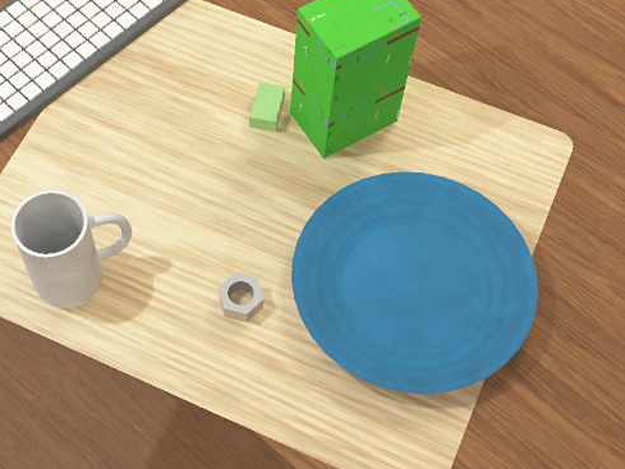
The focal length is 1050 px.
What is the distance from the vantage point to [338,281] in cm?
101.4

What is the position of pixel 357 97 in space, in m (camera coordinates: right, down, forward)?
(0.043, -0.131, 1.016)

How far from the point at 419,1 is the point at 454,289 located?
1.163ft

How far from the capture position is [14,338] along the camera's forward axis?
168.4cm

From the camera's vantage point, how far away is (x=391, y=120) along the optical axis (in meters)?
1.10

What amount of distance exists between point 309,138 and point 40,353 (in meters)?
0.79

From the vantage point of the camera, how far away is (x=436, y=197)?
3.451 feet

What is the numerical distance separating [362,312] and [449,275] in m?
0.09

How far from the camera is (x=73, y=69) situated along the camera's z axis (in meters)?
1.10

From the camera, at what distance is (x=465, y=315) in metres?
1.01

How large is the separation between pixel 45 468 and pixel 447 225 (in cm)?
85.1

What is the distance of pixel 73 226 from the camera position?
38.39 inches

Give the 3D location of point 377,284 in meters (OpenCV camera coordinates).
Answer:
(0.062, 0.048, 1.016)

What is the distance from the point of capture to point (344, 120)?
3.411 feet

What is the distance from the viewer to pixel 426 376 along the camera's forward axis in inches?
37.91

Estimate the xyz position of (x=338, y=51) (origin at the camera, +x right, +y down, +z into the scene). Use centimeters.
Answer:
(2.2, -16.2, 93.8)
